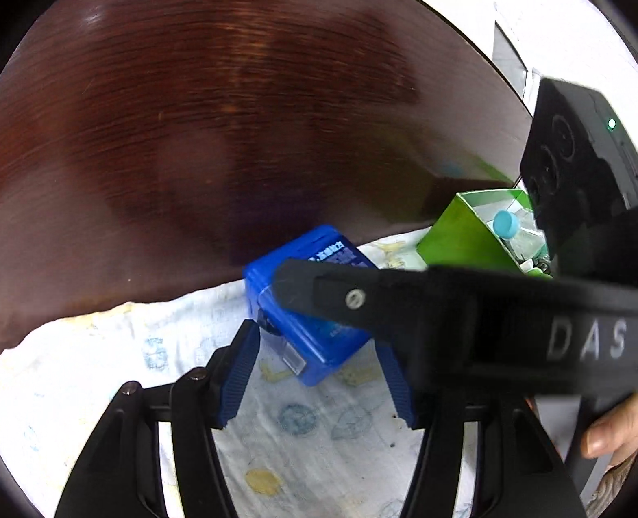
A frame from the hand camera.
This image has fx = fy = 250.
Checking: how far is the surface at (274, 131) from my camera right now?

~8.0 cm

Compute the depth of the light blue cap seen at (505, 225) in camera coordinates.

~21.6 cm

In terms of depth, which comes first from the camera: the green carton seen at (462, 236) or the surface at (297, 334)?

the surface at (297, 334)

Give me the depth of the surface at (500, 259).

~14.7 cm

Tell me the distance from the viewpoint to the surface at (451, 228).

~17.9 cm

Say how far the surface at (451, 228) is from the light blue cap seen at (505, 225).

~10.6 cm

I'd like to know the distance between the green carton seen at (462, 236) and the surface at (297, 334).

~15.1 cm

